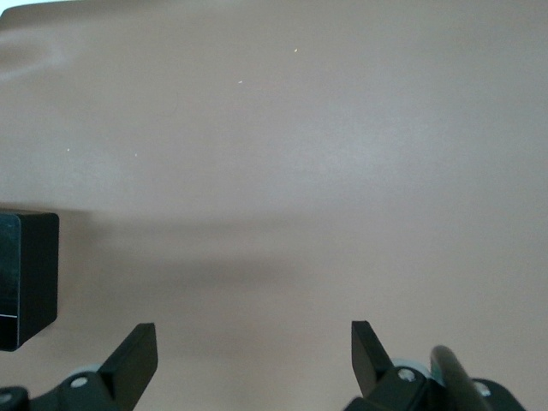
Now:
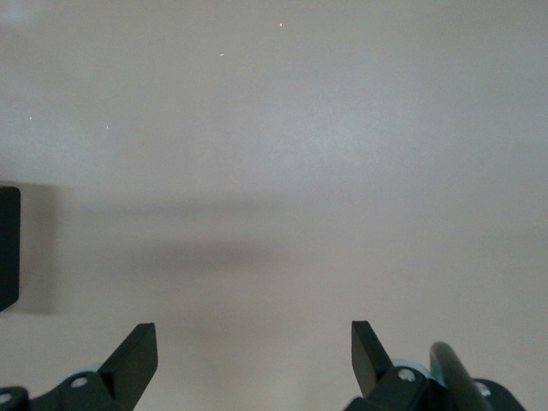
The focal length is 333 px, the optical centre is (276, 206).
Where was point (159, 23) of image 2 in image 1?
[182, 56]
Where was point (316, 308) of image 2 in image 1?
[340, 327]
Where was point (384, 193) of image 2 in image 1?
[406, 209]
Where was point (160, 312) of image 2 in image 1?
[187, 330]
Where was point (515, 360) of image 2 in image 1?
out of view
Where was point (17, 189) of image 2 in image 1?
[56, 215]
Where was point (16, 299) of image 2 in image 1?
[54, 318]
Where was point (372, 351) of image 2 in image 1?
on the gripper
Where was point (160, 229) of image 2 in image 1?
[186, 249]
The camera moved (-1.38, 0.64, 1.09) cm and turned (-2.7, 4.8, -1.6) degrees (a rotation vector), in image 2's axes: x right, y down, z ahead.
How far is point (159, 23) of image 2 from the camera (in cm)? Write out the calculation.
Same point in image 1: (182, 56)
Lens distortion: small
Corrected for the turn = (182, 56) rotated by (2.7, -4.8, 1.6) degrees = (153, 29)
Parallax in x = 153 - 159 = -6 px, too small to triangulate
Depth by eye ≈ 56.9 cm
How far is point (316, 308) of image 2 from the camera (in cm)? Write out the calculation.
Same point in image 1: (340, 327)
Lens distortion: small
Corrected for the turn = (340, 327) rotated by (2.7, -4.8, 1.6) degrees = (308, 309)
Parallax in x = 308 - 316 = -8 px, too small to triangulate
Depth by eye ≈ 62.8 cm
